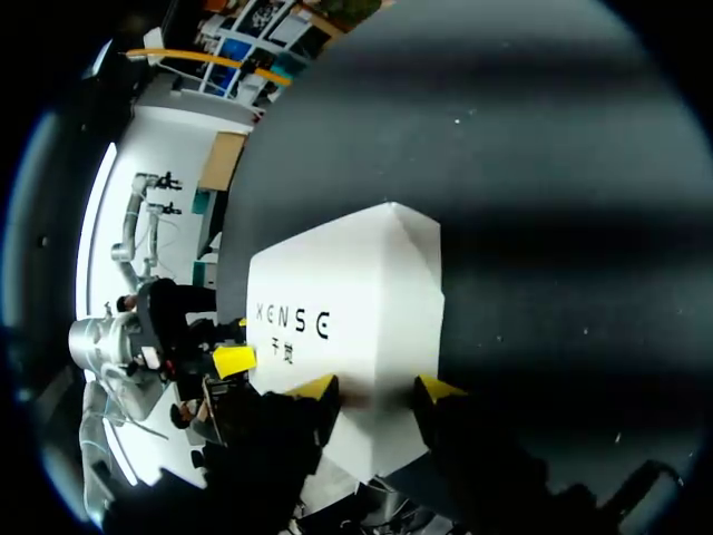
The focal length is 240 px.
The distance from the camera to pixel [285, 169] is 30 cm.
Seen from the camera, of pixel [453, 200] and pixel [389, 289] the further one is pixel [453, 200].
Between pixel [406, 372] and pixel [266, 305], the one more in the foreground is pixel [406, 372].
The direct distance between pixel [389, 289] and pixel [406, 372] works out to 4 cm.
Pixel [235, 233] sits 49 cm from the camera.
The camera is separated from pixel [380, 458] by 10 cm.
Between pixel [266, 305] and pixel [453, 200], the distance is 17 cm.
